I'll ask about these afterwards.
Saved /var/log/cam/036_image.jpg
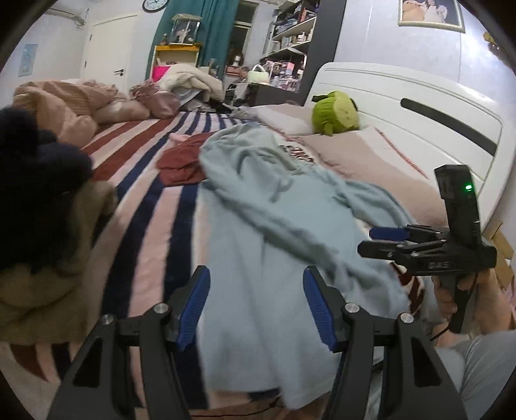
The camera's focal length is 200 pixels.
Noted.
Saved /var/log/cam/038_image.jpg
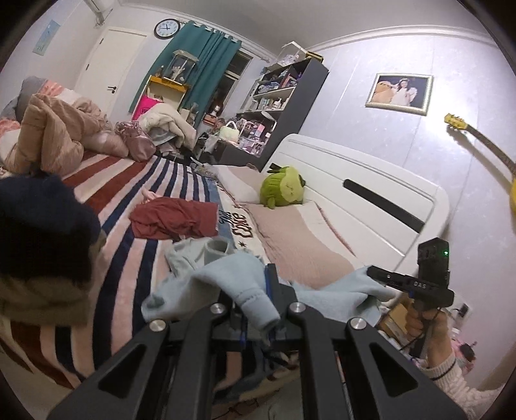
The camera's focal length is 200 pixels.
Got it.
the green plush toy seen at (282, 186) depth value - 108 cm
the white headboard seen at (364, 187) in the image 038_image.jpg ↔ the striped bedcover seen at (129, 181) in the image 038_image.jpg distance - 117 cm
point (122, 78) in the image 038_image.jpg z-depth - 198 cm
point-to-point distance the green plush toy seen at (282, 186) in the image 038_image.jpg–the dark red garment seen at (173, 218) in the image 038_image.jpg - 67 cm
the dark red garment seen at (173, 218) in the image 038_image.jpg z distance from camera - 57 cm
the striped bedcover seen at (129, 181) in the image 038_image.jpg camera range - 74 cm
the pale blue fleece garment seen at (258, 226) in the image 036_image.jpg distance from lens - 29 cm
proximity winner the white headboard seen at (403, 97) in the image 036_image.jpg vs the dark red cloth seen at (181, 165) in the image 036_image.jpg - the dark red cloth
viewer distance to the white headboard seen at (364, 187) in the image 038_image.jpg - 95 cm
